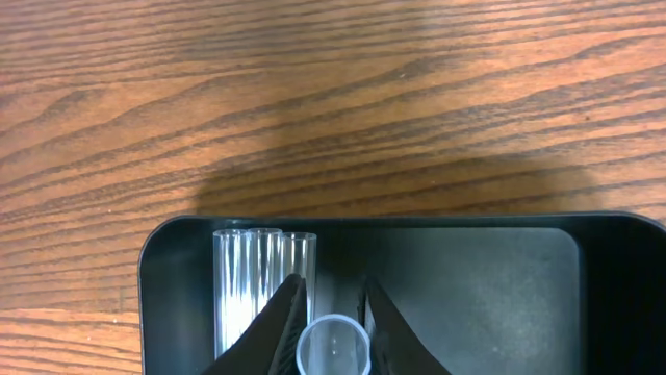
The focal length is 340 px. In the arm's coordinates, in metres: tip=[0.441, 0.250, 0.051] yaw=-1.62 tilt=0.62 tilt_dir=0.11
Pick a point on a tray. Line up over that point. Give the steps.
Tray: pixel (528, 295)
Spot straight below the gripper: (358, 256)
Error right in the image ≈ 0.073 m
Error up in the image ≈ -0.015 m
Image right, in the arm's axes = (cos(yaw), sin(yaw)) = (cos(-1.62), sin(-1.62)) = (-0.049, -0.999)
Image up, in the arm's axes = (-sin(yaw), cos(yaw)) = (0.999, -0.049)
Move = error right * image right + error up * image up = 0.073 * (-0.049, -0.999) + (-0.015) * (0.999, -0.049) = (-0.019, -0.072) m
Target = tip + move = (0.441, 0.250) + (-0.019, -0.072) = (0.422, 0.178) m
Distance to move = sqrt((-0.019)^2 + (-0.072)^2) = 0.074 m
Lined up already (within 0.02 m)? 0.074 >= 0.02, so no
